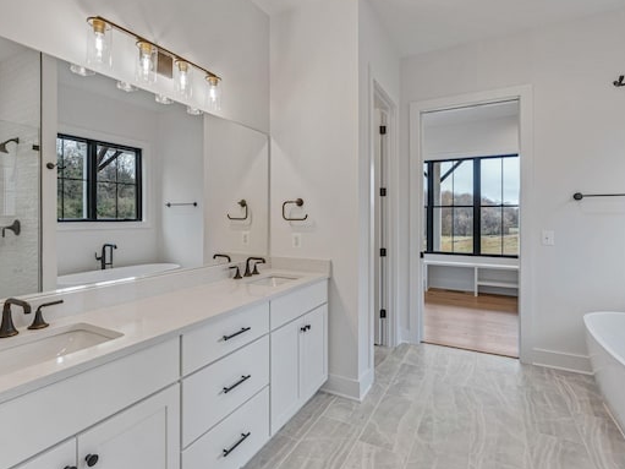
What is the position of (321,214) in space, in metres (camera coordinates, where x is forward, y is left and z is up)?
(2.56, -0.06, 0.14)

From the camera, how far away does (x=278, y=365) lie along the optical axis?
1.97 m

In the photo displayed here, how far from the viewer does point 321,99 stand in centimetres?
252

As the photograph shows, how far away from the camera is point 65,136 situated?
1.56 metres

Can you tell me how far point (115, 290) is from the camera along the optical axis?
1.71 meters

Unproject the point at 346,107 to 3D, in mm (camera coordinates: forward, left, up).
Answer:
(2422, -235, 878)

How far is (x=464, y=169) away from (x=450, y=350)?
3473 millimetres

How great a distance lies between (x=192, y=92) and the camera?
6.91ft

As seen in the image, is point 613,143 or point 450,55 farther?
point 450,55

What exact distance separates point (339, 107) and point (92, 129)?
1509 millimetres

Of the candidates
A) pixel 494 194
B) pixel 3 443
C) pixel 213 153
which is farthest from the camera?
pixel 494 194

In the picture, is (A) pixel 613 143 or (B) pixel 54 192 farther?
(A) pixel 613 143

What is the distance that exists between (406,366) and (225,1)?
120 inches

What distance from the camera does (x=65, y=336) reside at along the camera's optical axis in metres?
1.37

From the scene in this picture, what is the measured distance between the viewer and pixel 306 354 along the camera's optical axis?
2.25m

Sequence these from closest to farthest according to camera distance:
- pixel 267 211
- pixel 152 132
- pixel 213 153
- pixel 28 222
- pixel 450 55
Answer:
1. pixel 28 222
2. pixel 152 132
3. pixel 213 153
4. pixel 267 211
5. pixel 450 55

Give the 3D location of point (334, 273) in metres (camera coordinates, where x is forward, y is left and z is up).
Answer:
(2.53, -0.16, -0.27)

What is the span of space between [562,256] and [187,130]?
3039 mm

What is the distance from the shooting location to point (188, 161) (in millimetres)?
2129

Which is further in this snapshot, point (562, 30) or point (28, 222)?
point (562, 30)

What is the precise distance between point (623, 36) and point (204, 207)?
338 cm

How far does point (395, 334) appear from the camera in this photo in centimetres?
342

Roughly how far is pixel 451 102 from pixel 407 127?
443 mm
